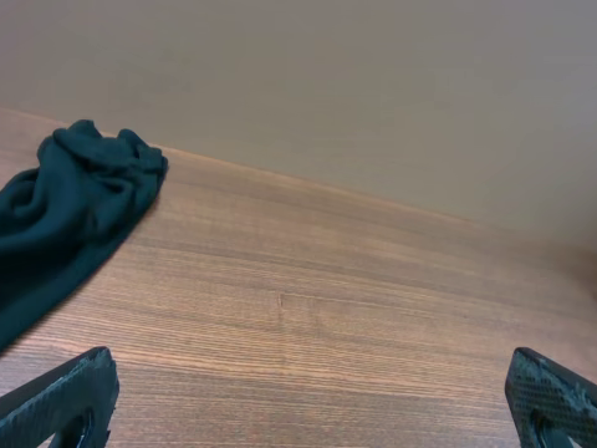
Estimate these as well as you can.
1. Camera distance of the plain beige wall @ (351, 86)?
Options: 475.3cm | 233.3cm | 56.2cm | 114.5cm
56.2cm
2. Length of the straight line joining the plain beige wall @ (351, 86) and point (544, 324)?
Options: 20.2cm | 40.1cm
40.1cm
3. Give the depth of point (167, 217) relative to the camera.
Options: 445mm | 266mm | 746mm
445mm
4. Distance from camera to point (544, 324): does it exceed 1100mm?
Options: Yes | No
No
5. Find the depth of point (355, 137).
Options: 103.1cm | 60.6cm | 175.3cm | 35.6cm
60.6cm
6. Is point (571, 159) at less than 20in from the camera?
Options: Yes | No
No
